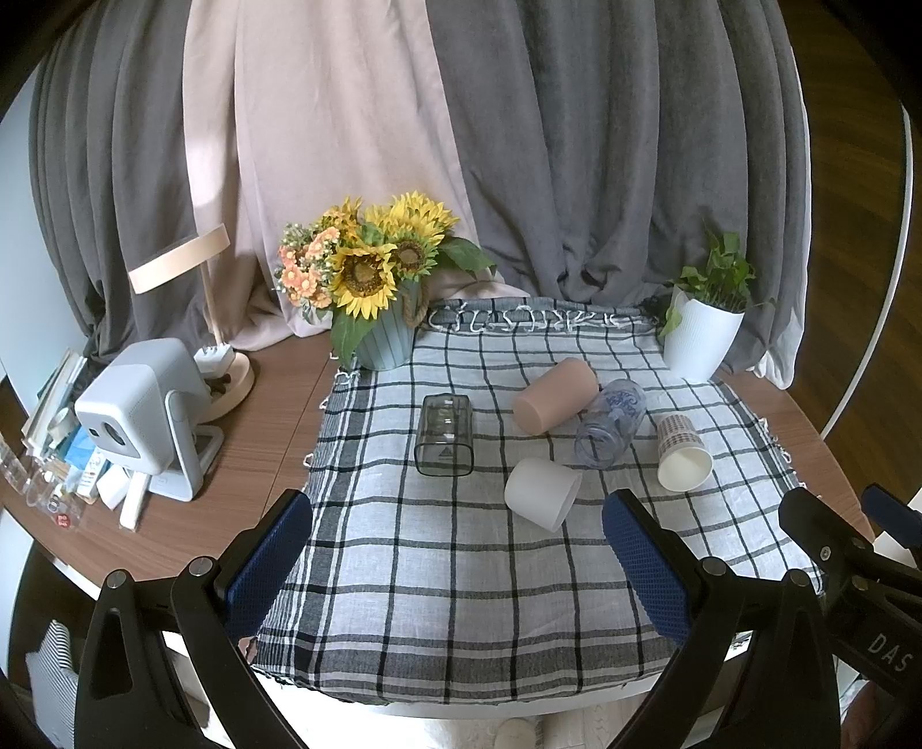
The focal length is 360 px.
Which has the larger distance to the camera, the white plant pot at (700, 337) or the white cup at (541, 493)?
white plant pot

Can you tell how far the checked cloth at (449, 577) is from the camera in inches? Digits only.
12.4

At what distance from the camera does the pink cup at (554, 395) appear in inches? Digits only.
17.4

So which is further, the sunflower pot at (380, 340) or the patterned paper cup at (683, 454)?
sunflower pot

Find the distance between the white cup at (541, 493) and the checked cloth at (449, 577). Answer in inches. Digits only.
4.8

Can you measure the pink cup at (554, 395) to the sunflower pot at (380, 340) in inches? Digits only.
10.8

